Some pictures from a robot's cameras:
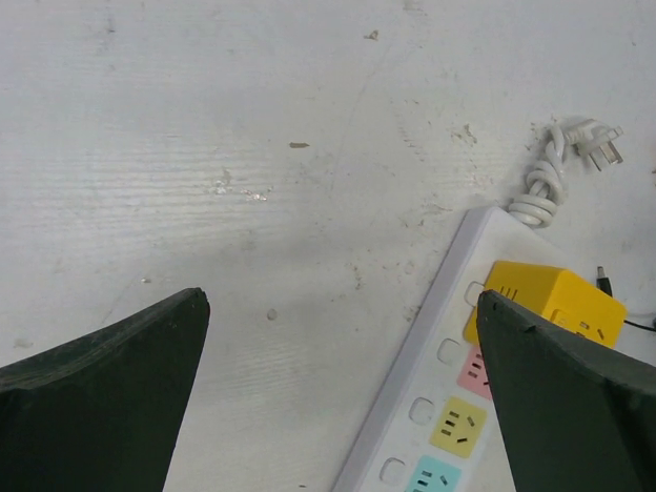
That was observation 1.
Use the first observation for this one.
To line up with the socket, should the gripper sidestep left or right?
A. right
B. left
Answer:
A.
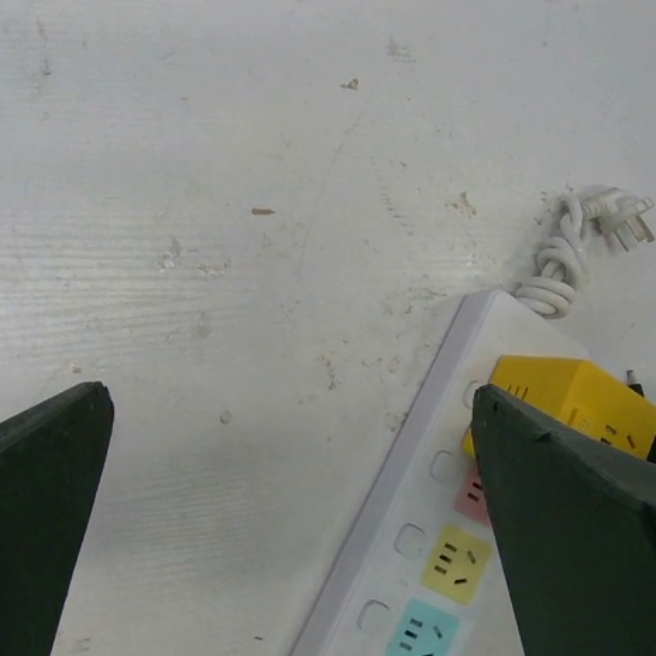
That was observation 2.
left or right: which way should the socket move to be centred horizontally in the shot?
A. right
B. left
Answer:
B.
